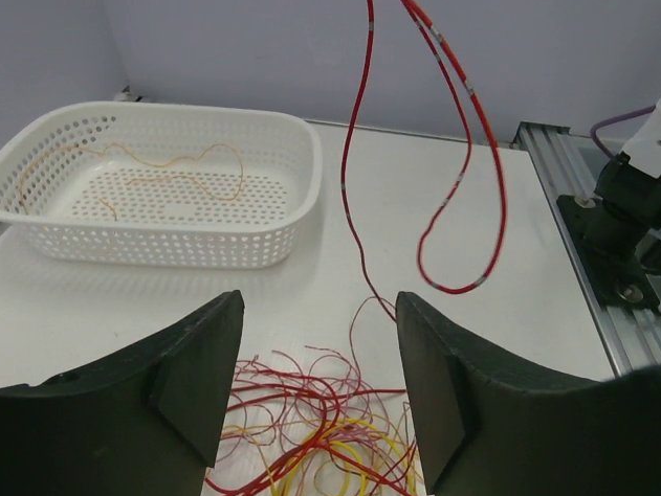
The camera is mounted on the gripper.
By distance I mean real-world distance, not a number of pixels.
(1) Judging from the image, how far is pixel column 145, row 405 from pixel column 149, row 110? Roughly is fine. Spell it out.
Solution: Fifty-six centimetres
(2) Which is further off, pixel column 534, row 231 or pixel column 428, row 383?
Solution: Pixel column 534, row 231
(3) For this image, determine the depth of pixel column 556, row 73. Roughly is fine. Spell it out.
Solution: Sixty-eight centimetres
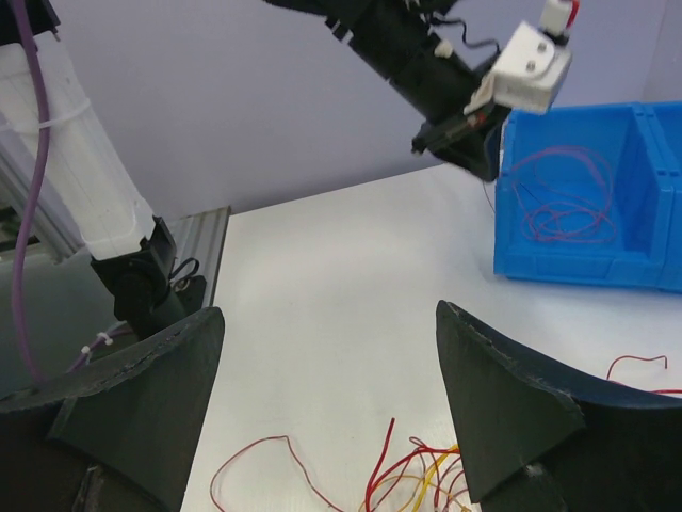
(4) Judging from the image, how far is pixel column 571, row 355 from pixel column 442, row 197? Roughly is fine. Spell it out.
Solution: Thirty-one centimetres
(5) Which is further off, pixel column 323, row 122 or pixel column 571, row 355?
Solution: Pixel column 323, row 122
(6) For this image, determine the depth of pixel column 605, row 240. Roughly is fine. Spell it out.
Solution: Forty-nine centimetres
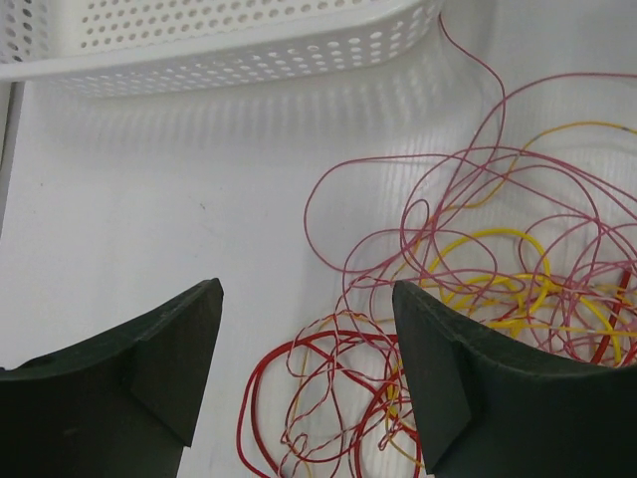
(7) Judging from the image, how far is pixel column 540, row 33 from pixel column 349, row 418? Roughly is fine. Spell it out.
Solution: Twenty-six centimetres
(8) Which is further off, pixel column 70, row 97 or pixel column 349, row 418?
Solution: Pixel column 70, row 97
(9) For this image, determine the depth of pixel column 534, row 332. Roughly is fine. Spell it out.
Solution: Twenty-two centimetres
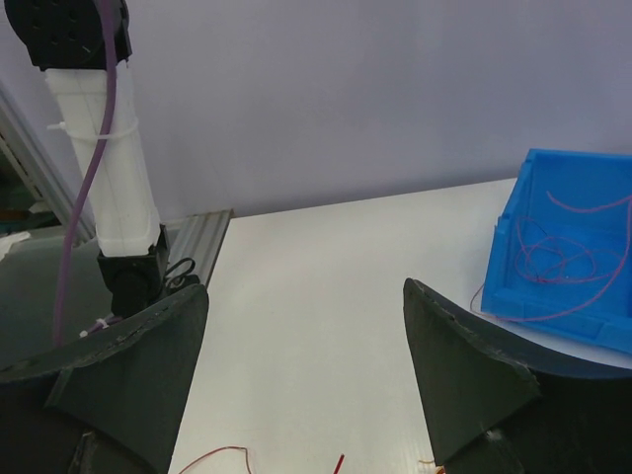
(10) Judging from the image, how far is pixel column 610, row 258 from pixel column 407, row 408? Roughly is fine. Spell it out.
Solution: Thirty-three centimetres
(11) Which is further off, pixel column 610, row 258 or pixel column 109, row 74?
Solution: Pixel column 610, row 258
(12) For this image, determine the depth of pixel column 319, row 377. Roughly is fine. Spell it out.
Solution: Forty-three centimetres
